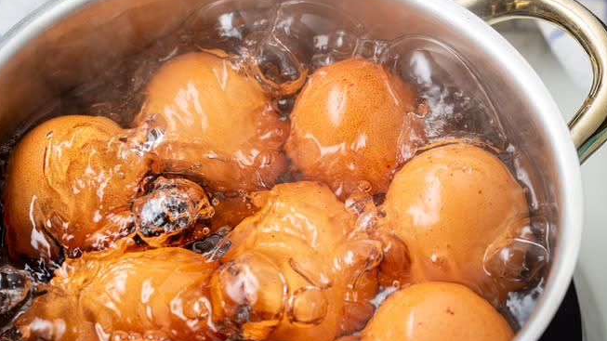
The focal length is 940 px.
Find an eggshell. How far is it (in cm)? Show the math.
Position in the image: (456, 217)
Edges: (423, 152), (501, 303)
Apparent size = sqrt((501 - 423)^2 + (303 - 152)^2) = 170 px
Physical size ≈ 5.0 cm
Depth = focal length * physical size / apparent size = 940 * 5.0 / 170 = 27.6 cm
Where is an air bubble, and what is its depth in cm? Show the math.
Position in the image: (248, 296)
Edges: (247, 340), (248, 255)
Apparent size = sqrt((248 - 247)^2 + (340 - 255)^2) = 85 px
Physical size ≈ 2.4 cm
Depth = focal length * physical size / apparent size = 940 * 2.4 / 85 = 26.5 cm
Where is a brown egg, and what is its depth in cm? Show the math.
Position in the image: (122, 301)
Edges: (18, 318), (207, 288)
Apparent size = sqrt((207 - 18)^2 + (318 - 288)^2) = 191 px
Physical size ≈ 5.5 cm
Depth = focal length * physical size / apparent size = 940 * 5.5 / 191 = 27.1 cm
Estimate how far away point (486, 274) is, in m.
0.275
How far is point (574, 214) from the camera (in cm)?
25.9
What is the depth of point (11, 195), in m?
0.294
